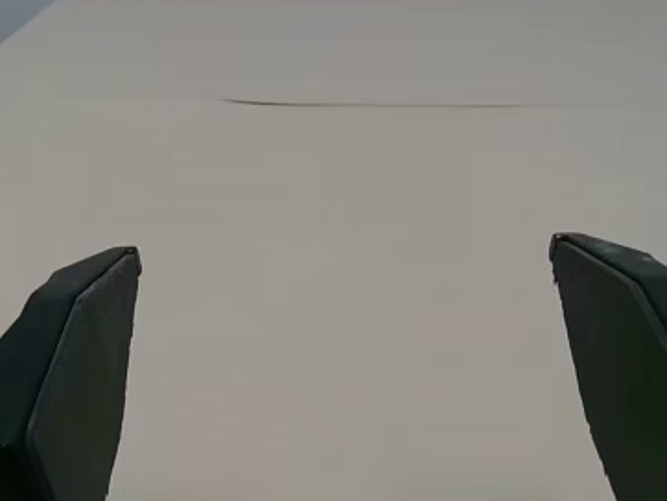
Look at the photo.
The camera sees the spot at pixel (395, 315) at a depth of 10.5 in.
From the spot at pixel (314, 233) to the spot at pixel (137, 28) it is 14.5 in.
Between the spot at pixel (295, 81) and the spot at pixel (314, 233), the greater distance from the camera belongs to the spot at pixel (295, 81).
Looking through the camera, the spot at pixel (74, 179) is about 14.0 in away.
